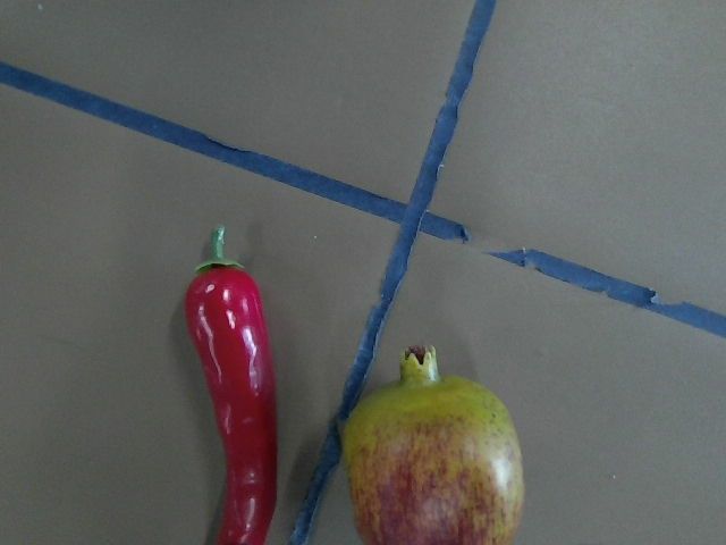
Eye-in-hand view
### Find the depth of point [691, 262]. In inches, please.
Approximately 10.1 inches.

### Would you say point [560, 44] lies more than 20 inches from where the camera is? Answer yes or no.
no

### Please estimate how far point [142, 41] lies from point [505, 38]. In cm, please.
Straight line: 18.0 centimetres.

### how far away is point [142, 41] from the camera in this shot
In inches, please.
Its depth is about 10.2 inches.

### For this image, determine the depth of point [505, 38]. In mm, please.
Its depth is about 259 millimetres.

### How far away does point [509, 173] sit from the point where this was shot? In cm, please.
That's 25.7 centimetres.

